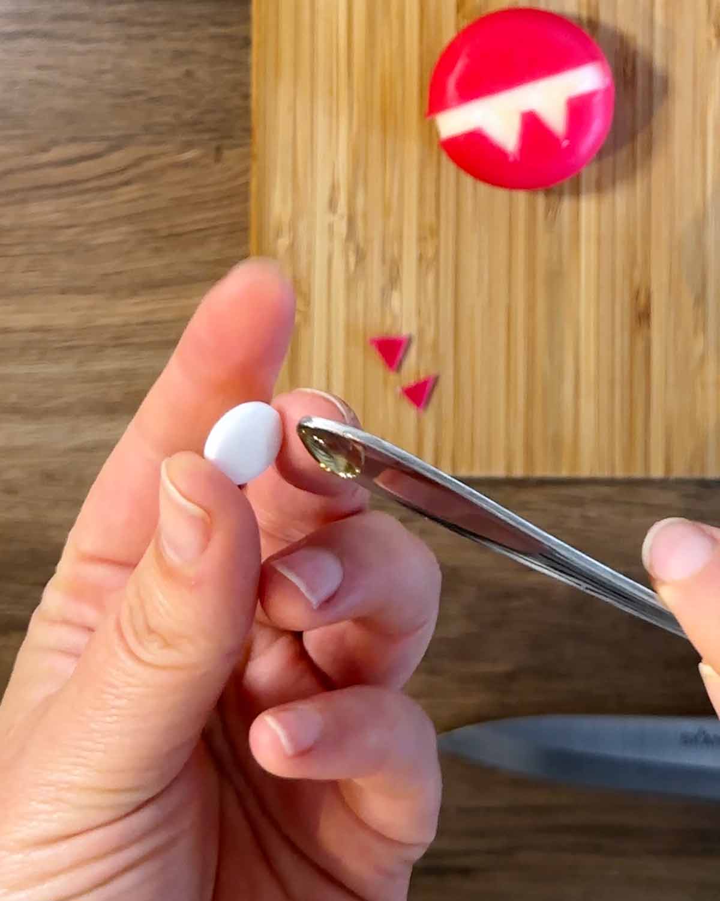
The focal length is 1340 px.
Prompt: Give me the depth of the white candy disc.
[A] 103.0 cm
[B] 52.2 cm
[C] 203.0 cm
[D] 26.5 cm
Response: [D] 26.5 cm

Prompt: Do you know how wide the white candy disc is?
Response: 1.4 cm

